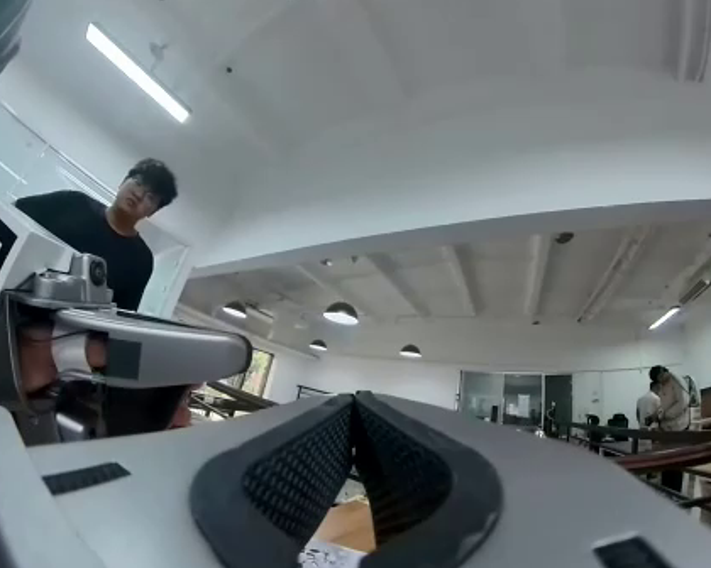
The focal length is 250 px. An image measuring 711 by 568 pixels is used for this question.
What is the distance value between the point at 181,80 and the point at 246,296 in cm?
504.5

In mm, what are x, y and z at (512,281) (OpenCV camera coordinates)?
(3139, -18, 4676)

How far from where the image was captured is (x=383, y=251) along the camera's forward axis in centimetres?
179.5

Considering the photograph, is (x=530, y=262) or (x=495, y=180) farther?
(x=530, y=262)

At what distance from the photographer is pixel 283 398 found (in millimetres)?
6706

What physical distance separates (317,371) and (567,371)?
673.7 centimetres

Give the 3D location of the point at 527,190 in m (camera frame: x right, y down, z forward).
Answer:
(0.973, -0.518, 1.228)

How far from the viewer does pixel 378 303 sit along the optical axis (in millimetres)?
6593

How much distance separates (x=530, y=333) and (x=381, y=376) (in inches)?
159.66

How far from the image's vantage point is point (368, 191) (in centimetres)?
188.4

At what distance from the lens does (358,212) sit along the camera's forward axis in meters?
1.830

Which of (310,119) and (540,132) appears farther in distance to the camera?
(310,119)

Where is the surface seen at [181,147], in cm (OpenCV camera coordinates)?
(-246.1, -189.1, 290.7)

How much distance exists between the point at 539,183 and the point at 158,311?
142.53 inches

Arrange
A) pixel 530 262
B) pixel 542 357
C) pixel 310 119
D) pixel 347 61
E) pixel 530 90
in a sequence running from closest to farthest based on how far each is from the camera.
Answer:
pixel 530 90 < pixel 347 61 < pixel 310 119 < pixel 530 262 < pixel 542 357

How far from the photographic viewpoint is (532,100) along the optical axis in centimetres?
145.1

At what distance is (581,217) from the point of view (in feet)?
3.485

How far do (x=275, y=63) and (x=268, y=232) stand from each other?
1.728 metres

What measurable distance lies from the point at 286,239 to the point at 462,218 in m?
1.438

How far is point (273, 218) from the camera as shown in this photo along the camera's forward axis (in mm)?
2444

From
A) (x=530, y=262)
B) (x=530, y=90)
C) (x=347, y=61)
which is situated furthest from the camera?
(x=530, y=262)

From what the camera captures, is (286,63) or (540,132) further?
(286,63)

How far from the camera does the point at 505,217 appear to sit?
1234mm
